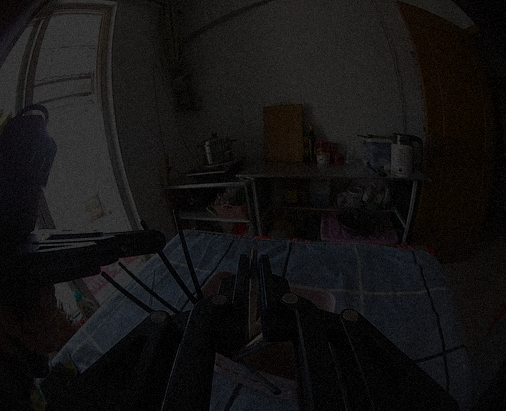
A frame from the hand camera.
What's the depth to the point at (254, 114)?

roughly 1423 mm

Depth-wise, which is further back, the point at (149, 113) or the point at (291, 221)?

the point at (291, 221)

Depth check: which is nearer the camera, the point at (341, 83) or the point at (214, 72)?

the point at (341, 83)

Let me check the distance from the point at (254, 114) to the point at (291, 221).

roughly 923 mm

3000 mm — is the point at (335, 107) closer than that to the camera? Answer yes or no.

yes

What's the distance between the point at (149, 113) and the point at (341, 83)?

roughly 1444 mm

